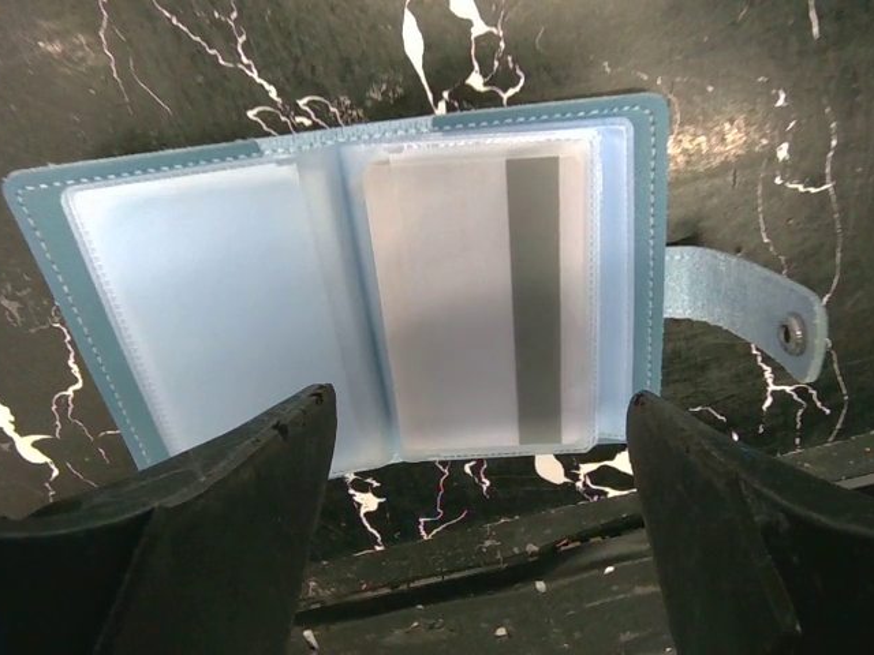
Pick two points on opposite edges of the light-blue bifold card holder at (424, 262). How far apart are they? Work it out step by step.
Real size ~ 17.3 cm
Opposite edges: (73, 334), (735, 257)
Size in pixels = sqrt((735 - 73)**2 + (334 - 257)**2) = 666 px
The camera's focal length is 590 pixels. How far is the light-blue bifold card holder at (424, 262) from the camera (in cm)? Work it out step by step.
Distance from the camera = focal length * real size / size in pixels = 590 * 17.3 / 666 = 15.3 cm
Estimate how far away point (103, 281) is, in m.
0.142
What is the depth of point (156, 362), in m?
0.154
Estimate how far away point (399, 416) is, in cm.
17.6
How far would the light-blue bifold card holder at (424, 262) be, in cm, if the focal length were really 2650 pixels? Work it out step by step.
Distance from the camera = focal length * real size / size in pixels = 2650 * 17.3 / 666 = 68.8 cm
